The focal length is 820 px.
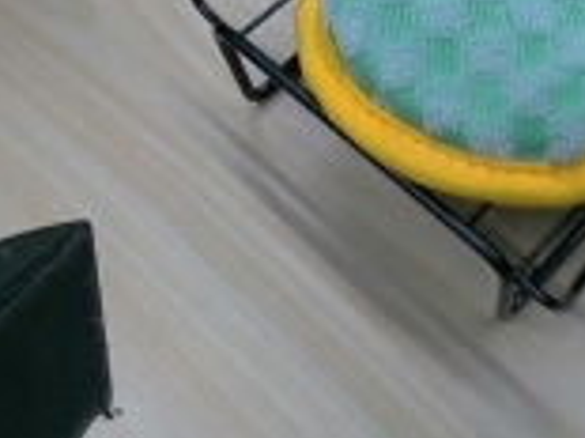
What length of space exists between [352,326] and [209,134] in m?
0.08

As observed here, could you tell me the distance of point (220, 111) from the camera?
0.27 meters

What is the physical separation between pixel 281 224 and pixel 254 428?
2.38 inches

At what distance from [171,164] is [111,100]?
0.112 ft

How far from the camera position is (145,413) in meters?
0.24

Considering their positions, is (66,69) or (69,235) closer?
(69,235)

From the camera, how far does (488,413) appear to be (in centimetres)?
21.9

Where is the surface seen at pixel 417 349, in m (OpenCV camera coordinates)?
(0.035, 0.037, 0.230)

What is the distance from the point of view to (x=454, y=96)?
18.7 cm

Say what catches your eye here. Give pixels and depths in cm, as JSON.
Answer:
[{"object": "round green-and-yellow sponge", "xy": [526, 9], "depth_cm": 19.1}]

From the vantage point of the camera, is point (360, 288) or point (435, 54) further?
point (360, 288)

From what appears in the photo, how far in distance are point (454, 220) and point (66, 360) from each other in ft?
0.42

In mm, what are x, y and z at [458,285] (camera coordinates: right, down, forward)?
(48, 19, 235)

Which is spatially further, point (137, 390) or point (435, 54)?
point (137, 390)

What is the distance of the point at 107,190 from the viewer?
270 millimetres

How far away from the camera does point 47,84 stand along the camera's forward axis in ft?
0.96

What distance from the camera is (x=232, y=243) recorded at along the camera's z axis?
0.25 metres

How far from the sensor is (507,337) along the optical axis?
0.23m
